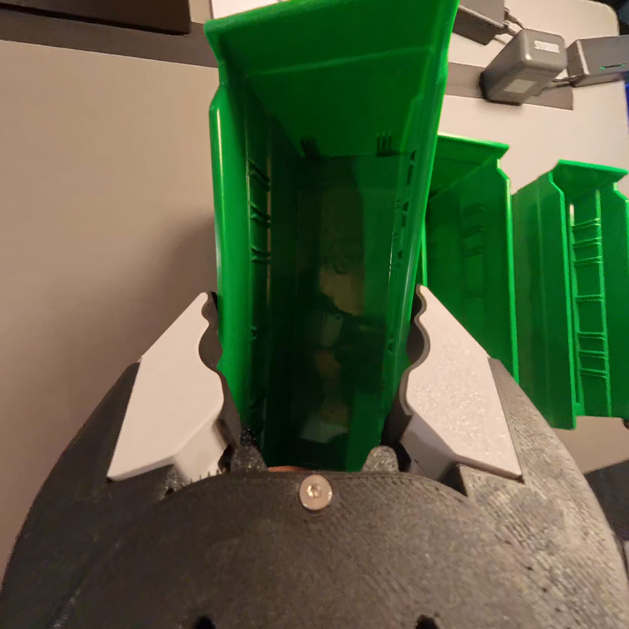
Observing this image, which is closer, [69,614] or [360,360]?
[69,614]

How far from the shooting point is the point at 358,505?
0.048 metres

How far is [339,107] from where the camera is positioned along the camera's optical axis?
157 millimetres

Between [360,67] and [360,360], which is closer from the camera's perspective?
[360,67]

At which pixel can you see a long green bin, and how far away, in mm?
(326, 211), 209 mm

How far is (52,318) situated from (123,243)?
96 mm

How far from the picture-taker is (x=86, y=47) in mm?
264

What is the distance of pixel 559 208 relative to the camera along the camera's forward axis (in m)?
0.275

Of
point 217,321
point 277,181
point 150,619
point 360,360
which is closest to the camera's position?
point 150,619

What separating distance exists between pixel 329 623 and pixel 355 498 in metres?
0.016

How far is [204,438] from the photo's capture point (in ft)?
0.213

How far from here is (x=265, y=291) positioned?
174 mm

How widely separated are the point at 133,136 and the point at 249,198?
0.226 meters

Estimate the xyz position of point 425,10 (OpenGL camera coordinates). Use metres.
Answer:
(0.044, 0.121, -0.105)

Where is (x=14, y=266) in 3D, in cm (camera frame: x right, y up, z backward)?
(-27.9, 4.5, -24.6)

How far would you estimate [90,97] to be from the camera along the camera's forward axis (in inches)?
10.38

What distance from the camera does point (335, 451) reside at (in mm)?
217

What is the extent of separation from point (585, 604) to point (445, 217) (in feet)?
1.161
